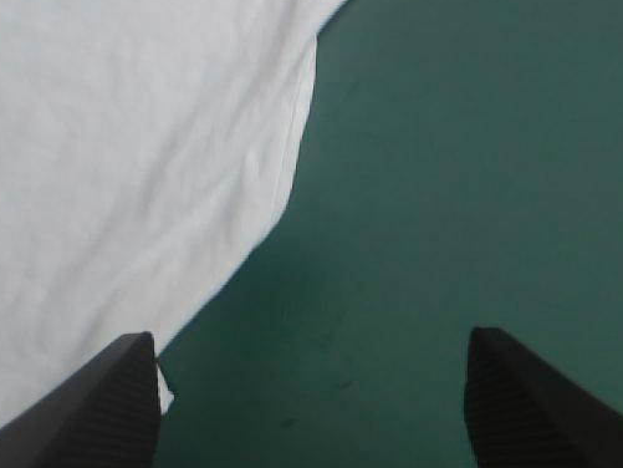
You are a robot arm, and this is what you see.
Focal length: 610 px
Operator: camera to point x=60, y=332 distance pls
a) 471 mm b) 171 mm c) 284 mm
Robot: c
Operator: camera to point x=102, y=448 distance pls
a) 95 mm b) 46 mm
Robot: a
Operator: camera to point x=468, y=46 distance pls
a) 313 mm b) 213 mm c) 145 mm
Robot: a
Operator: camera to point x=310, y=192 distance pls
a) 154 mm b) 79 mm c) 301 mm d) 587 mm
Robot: c
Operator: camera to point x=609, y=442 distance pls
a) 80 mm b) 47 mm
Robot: a
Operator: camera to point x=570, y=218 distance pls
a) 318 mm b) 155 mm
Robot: a
